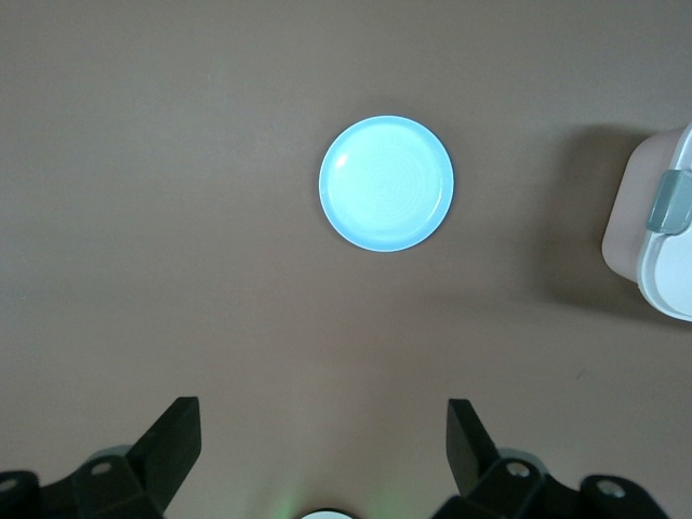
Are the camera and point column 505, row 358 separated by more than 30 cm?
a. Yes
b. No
a. Yes
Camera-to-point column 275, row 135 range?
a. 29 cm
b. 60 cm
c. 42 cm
b. 60 cm
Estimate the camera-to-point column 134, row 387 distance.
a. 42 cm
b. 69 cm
b. 69 cm
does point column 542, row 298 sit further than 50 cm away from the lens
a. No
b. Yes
b. Yes
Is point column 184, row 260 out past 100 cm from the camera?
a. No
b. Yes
a. No
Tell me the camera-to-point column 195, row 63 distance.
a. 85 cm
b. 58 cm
b. 58 cm
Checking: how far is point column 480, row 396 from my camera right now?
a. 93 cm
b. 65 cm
b. 65 cm
